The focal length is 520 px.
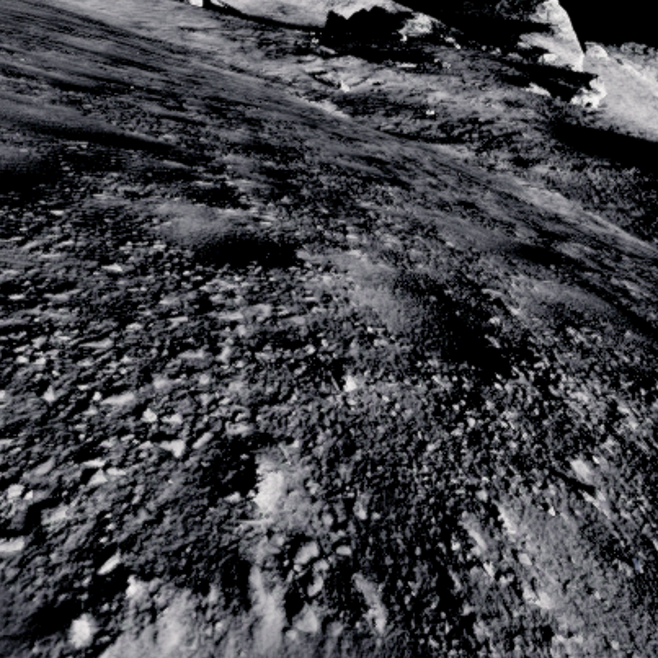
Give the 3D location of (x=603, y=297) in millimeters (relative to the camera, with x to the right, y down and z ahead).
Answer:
(2181, -277, 4405)

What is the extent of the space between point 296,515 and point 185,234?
1.58 metres

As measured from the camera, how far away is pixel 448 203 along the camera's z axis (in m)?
6.87

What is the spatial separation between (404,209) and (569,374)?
3.04 metres

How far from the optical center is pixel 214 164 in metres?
4.02

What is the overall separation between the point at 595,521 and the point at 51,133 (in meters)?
3.47

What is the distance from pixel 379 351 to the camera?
6.29 feet

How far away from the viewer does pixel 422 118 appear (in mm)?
25274

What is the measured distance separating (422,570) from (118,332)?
94 centimetres

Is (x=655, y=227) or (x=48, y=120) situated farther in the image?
(x=655, y=227)

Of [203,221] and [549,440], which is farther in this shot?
[203,221]

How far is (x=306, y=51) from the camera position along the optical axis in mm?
30944

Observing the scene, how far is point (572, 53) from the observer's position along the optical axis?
56.6 meters

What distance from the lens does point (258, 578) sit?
2.98ft

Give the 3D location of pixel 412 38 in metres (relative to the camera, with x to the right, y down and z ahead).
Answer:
(8.78, -31.19, 54.07)

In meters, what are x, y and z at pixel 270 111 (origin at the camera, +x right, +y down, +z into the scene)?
(-1.22, -4.47, 10.25)

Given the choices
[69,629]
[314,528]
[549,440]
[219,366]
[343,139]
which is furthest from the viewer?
[343,139]

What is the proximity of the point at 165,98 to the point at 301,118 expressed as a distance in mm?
4795

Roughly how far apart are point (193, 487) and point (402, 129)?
2362 cm

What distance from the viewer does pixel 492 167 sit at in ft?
64.9

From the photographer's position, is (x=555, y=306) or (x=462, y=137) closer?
(x=555, y=306)

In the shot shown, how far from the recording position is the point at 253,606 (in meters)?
0.86

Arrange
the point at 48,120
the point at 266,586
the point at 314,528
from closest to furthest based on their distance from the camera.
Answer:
the point at 266,586
the point at 314,528
the point at 48,120
